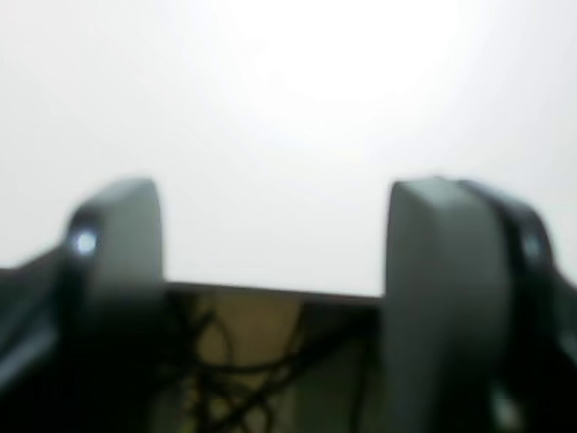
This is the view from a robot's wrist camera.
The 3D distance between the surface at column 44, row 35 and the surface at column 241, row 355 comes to 765 mm.
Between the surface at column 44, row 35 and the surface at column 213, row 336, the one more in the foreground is the surface at column 44, row 35.
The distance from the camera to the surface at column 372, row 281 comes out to 203 mm.
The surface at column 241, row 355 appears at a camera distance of 977 mm.
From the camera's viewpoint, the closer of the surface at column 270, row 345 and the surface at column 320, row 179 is the surface at column 320, row 179.
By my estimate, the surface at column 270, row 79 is 230 mm from the camera.
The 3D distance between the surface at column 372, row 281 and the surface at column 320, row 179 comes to 32 mm.
